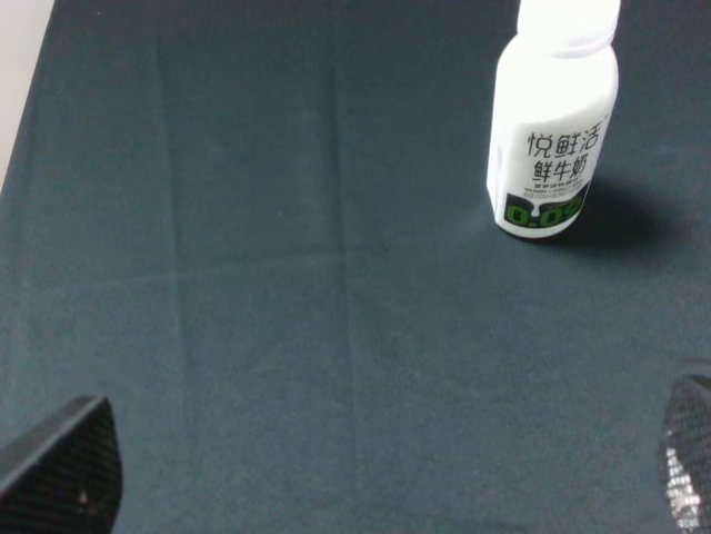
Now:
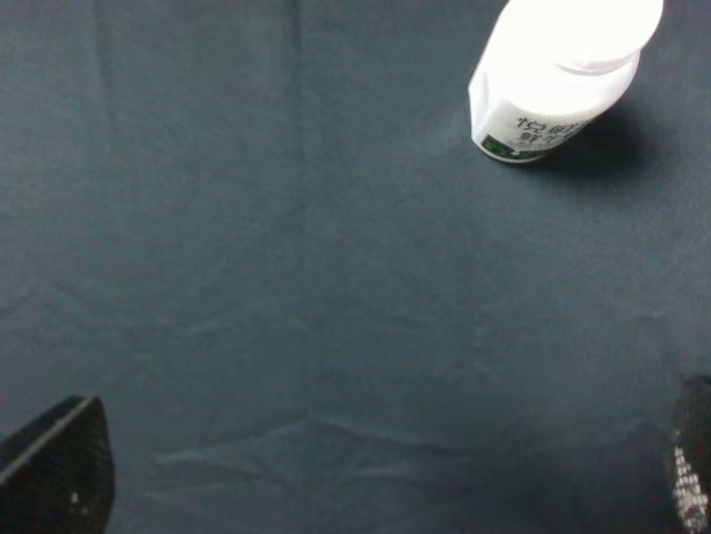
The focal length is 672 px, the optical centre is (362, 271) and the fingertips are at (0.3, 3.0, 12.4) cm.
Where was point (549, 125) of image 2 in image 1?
[554, 136]
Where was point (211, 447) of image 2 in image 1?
out of view
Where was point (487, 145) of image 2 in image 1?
[509, 213]
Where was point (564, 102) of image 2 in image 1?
[562, 104]
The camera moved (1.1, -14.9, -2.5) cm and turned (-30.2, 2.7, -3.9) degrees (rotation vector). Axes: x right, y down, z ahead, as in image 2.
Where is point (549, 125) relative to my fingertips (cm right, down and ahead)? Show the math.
Match in image 1: (554, 136)
Lens distortion: small
Corrected for the turn = (554, 136) rotated by (30.2, -2.7, 3.9) degrees = (597, -299)
Parallax in y = -299 - 125 = -424 px
Pixels from centre = -299 - 271 = -570 px
Depth = (focal length × move down - pixels from centre × move ahead) / parallax = (672 × (-14.9) - (-570) × (-2.5)) / (-424) = (-10012.8 - 1425) / (-424) = -11437.8 / (-424) = 27.0 cm
Right of the camera = (x - centre x) × depth / focal length = (549 - 362) × 27.0 / 672 = 7.5 cm
Down from the camera = (y - centre y) × depth / focal length = (125 - 271) × 27.0 / 672 = -5.9 cm
From the fingertips = (right, down, depth) - fingertips = (7.5, -5.9, 27.0) - (0.3, 3.0, 12.4) = (7.2, -8.9, 14.6) cm
Between the fingers? no
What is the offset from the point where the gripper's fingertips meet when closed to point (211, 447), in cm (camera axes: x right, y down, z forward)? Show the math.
Match in image 1: out of view, so can't triangulate
Estimated depth ≈ 36.0 cm
Right of the camera = (x - centre x) × depth / focal length = (211 - 362) × 36.0 / 672 = -8.1 cm
Down from the camera = (y - centre y) × depth / focal length = (447 - 271) × 36.0 / 672 = 9.4 cm
From the fingertips = (right, down, depth) - fingertips = (-8.1, 9.4, 36.0) - (0.3, 3.0, 12.4) = (-8.4, 6.4, 23.6) cm
Between the fingers? no
